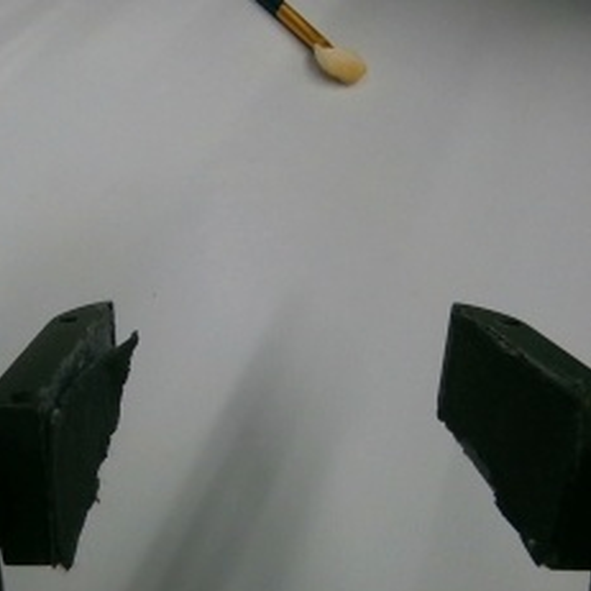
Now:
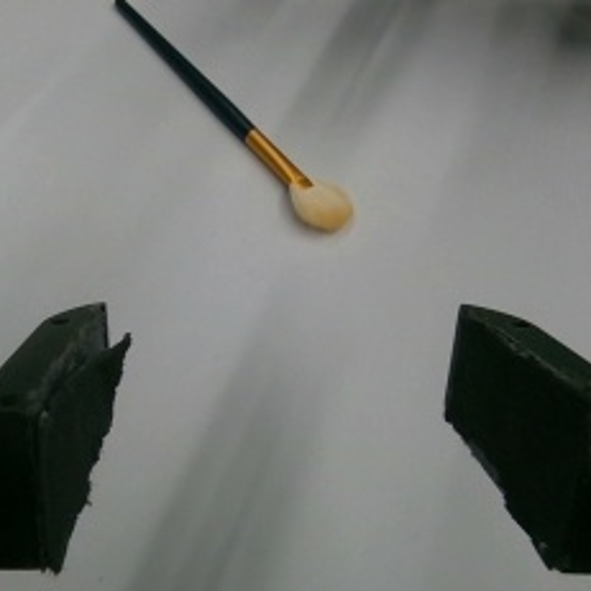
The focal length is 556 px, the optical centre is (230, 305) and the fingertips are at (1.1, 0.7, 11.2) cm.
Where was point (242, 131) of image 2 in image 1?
[274, 6]
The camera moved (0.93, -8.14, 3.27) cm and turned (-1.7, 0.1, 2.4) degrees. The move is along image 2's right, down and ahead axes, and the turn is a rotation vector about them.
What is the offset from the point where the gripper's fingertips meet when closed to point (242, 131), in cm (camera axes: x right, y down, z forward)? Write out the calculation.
Match in image 1: (274, 6)
Lens distortion: small
Corrected for the turn = (274, 6) rotated by (1.7, -0.1, -2.4) degrees = (261, -17)
Parallax in y = -17 - 131 = -148 px
Pixels from centre = -17 - 305 = -322 px
Depth = (focal length * move down - pixels from centre * move ahead) / parallax = (556 * (-8.14) - (-322) * 3.27) / (-148) = (-4525.84 - (-1052.94)) / (-148) = -3472.9 / (-148) = 23.5 cm
Right of the camera = (x - centre x) * depth / focal length = (242 - 230) * 23.5 / 556 = 0.5 cm
Down from the camera = (y - centre y) * depth / focal length = (131 - 305) * 23.5 / 556 = -7.4 cm
Offset = (right, down, depth) - fingertips = (0.5, -7.4, 23.5) - (1.1, 0.7, 11.2) = (-0.6, -8.1, 12.3) cm
Is that point where the fingertips would close? no
